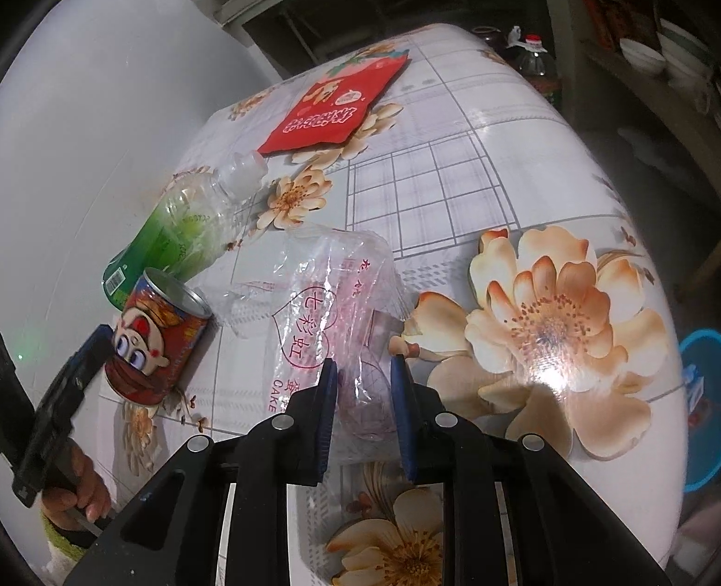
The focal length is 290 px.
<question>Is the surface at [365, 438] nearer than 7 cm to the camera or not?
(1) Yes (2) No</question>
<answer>(2) No</answer>
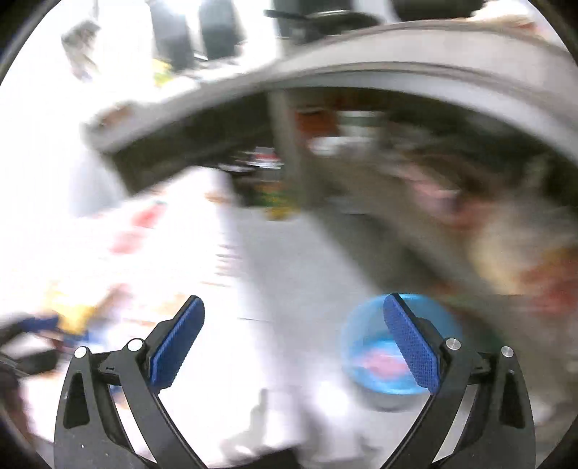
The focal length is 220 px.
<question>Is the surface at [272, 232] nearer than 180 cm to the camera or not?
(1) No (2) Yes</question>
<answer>(2) Yes</answer>
